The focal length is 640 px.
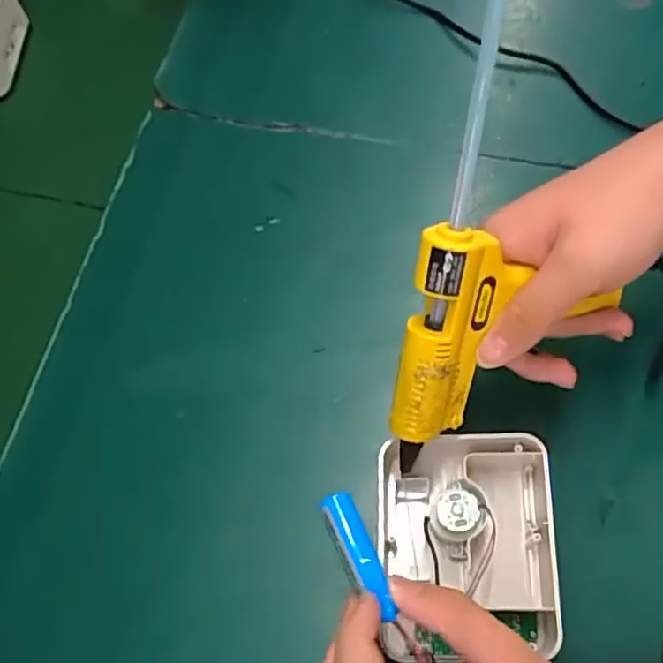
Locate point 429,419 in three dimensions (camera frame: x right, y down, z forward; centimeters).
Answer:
(5.3, 4.8, 34.0)

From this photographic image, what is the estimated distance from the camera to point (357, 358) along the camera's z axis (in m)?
0.451

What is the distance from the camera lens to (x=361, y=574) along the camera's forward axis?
291 mm

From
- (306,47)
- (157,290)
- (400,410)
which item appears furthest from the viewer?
(306,47)

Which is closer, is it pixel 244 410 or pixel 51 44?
pixel 244 410

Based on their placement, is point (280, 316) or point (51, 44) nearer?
point (280, 316)

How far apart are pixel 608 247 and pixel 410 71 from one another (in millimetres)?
303

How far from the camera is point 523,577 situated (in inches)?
14.18

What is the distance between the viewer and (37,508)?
16.87 inches

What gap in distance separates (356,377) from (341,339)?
0.098ft

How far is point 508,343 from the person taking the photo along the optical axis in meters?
0.322

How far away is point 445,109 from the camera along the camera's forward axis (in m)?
0.521

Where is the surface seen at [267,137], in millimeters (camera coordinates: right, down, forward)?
(-48, -148, 541)

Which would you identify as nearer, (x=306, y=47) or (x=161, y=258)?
(x=161, y=258)

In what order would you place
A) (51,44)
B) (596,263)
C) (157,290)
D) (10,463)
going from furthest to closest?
1. (51,44)
2. (157,290)
3. (10,463)
4. (596,263)

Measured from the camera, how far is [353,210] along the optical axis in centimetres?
50.2

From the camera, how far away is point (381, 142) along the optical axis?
0.526m

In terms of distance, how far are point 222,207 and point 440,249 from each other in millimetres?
259

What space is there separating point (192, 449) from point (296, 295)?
0.133 metres

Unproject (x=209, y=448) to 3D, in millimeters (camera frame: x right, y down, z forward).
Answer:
(-83, 81, 439)

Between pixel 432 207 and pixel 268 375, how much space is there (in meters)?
0.176

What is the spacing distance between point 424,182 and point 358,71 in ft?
0.401

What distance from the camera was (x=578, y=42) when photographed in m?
0.582
